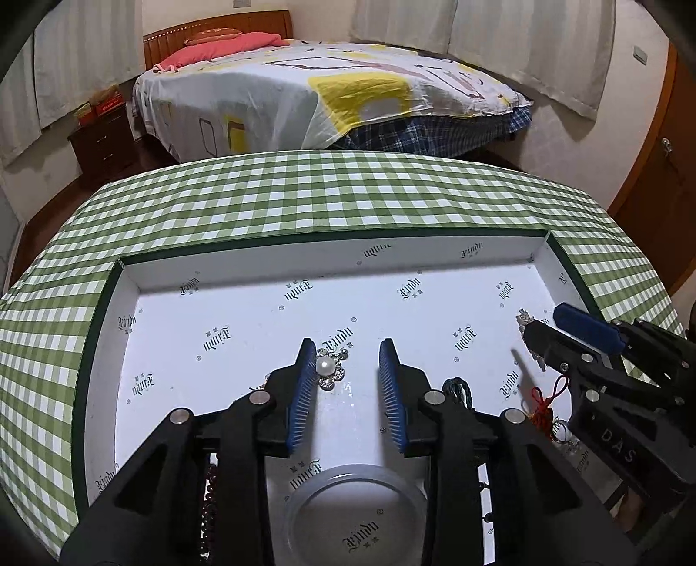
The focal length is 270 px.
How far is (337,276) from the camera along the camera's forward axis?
0.577 ft

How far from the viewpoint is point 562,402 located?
124 millimetres

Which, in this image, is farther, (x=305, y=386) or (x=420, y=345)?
(x=420, y=345)

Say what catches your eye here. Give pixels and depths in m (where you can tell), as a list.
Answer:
- red knot tassel (543, 405): 0.122 m
- pale bangle (354, 513)
- white printed tray (269, 270): 0.165 m
- bed (330, 96): 0.309 m
- pearl flower brooch (329, 365): 0.140 m

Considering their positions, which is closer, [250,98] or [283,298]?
[283,298]

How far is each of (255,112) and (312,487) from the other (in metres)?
0.508

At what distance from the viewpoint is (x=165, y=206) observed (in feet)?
0.823

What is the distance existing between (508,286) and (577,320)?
6.6cm

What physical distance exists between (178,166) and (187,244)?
26.1cm

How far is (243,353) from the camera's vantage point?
0.460 ft

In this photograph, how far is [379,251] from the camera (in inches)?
6.63

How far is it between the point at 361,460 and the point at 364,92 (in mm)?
452

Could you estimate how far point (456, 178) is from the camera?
0.313m

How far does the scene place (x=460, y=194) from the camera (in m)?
0.288

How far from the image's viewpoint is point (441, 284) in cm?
17.8

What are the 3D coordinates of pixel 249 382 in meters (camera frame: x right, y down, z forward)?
(-0.053, 0.055, 0.130)

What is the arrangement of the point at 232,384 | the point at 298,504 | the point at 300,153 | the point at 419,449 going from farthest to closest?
the point at 300,153
the point at 232,384
the point at 298,504
the point at 419,449

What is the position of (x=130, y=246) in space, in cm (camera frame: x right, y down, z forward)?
(-22.4, -3.5, 20.7)
